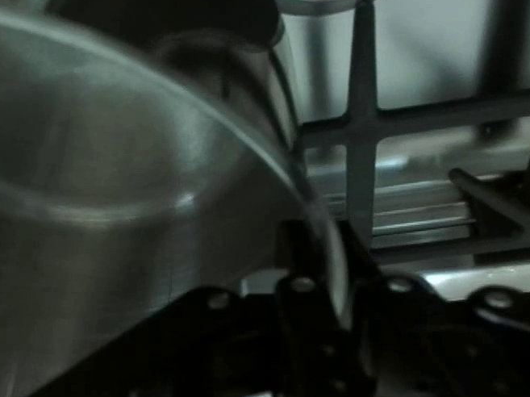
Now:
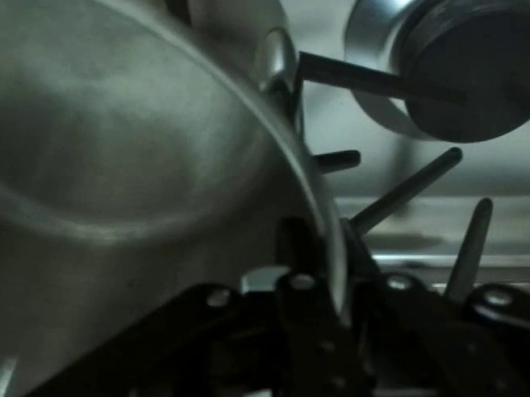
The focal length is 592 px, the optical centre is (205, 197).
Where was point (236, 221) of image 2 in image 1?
moved
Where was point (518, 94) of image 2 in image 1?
out of view
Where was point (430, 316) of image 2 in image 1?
on the gripper
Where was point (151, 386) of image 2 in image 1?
on the gripper
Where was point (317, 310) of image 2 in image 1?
on the gripper
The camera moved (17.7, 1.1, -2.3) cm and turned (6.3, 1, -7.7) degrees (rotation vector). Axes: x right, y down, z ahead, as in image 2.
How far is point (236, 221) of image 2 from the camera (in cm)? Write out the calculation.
Same point in image 1: it moved, so can't triangulate
Depth ≈ 21.1 cm
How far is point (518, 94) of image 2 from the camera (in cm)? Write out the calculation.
Same point in image 1: out of view, so can't triangulate
Depth ≈ 26.8 cm
